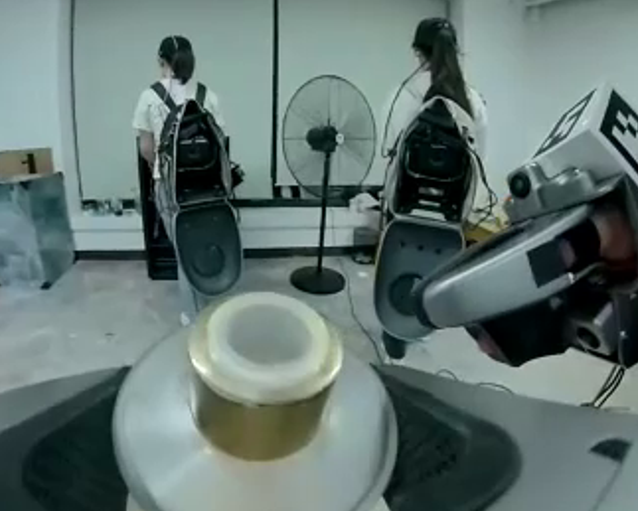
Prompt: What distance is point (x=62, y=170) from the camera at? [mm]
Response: about 1840 millimeters

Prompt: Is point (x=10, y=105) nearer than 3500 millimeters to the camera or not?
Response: yes

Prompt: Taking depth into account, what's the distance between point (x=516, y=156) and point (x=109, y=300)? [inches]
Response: about 165.3 inches

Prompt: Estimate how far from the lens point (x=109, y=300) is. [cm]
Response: about 173.4 centimeters

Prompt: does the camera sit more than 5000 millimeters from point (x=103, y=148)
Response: no

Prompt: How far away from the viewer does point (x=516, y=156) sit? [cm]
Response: about 315.8 centimeters

